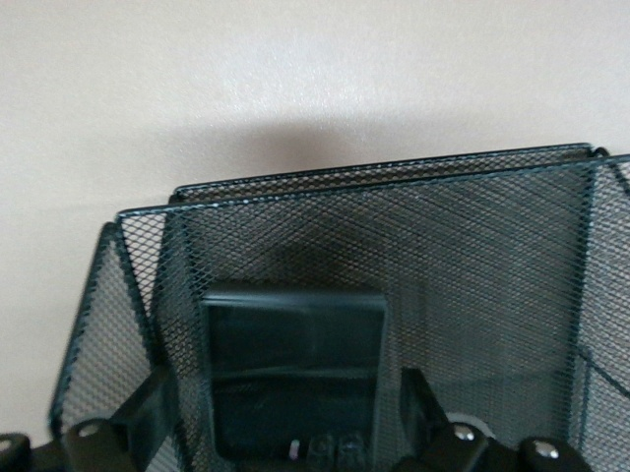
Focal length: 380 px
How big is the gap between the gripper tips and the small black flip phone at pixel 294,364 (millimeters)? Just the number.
5
